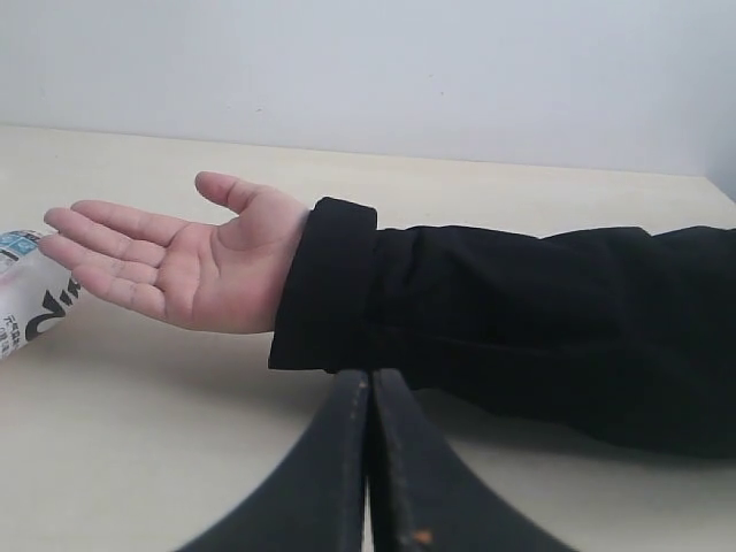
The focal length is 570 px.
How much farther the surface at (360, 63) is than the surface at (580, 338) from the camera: 0.376 m.
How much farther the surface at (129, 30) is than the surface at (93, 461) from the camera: 0.335 m.
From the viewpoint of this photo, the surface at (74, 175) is 0.598 m away.
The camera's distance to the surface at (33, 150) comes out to 0.649 m.
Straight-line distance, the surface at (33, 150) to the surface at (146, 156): 0.128 m.
